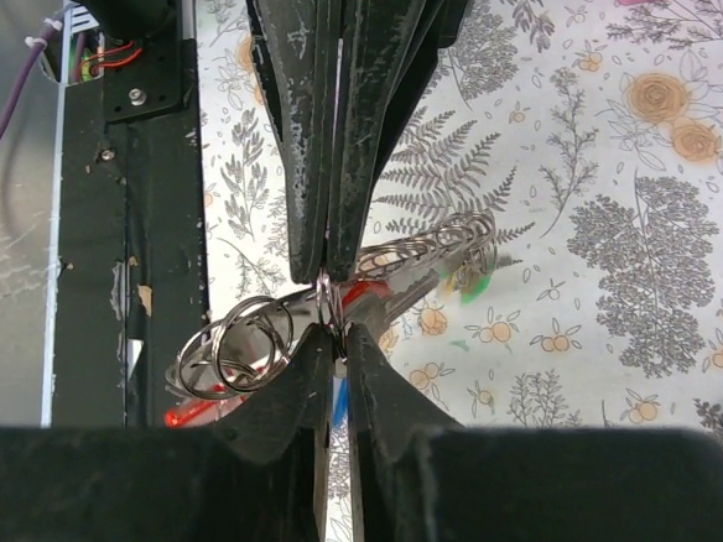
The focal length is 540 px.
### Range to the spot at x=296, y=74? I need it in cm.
approx. 10.6 centimetres

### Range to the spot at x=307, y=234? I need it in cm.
approx. 11.7 centimetres

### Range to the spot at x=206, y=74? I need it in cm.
approx. 44.3 centimetres

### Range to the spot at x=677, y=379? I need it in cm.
approx. 32.3 centimetres

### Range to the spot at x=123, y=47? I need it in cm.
approx. 45.2 centimetres

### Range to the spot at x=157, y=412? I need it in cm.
approx. 36.6 centimetres

